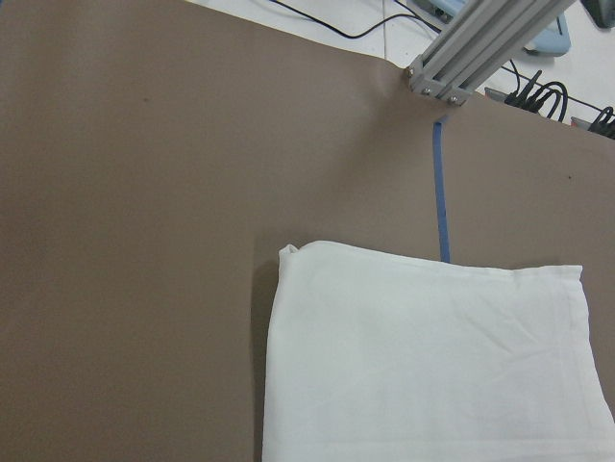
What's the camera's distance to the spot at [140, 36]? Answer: The camera is 37.1 centimeters from the spot at [140, 36].
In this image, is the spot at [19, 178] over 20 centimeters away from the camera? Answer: Yes
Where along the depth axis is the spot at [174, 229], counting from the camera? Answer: That's 32.6 centimeters.
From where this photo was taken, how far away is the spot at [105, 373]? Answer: Maybe 27.9 centimeters.
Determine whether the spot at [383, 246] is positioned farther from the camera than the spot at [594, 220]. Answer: No
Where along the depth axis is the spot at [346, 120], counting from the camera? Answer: Somewhere near 42.0 centimeters.
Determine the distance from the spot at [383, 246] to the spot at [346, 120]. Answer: My estimate is 12.5 centimeters.
